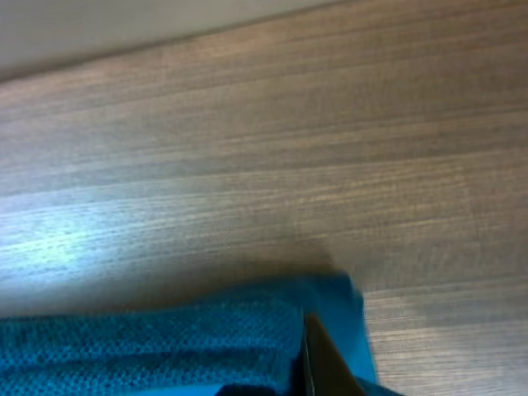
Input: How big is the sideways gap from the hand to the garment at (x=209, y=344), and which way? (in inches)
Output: Left 0.6 inches.
